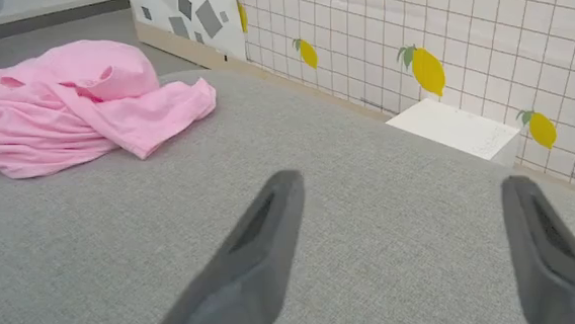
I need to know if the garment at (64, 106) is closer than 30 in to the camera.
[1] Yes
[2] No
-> [1] Yes
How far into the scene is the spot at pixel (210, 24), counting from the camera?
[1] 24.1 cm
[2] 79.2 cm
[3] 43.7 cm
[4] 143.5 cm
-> [4] 143.5 cm
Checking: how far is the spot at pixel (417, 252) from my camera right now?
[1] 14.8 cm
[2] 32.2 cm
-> [2] 32.2 cm
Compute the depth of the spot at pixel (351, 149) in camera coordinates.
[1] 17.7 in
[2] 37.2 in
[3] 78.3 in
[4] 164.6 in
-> [1] 17.7 in
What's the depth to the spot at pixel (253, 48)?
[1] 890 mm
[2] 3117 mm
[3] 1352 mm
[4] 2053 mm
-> [3] 1352 mm
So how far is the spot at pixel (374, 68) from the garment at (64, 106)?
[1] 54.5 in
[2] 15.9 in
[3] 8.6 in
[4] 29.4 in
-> [4] 29.4 in
